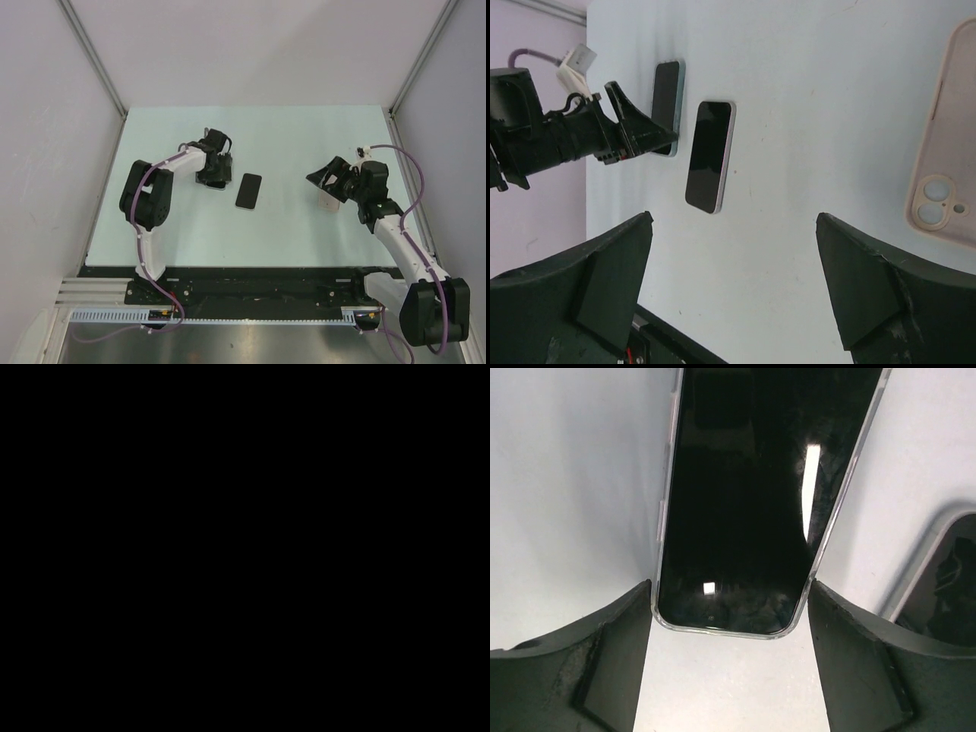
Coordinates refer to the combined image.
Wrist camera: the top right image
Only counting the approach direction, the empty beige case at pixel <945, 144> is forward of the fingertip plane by 7.1 cm.
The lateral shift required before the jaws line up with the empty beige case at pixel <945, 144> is 14.8 cm right.
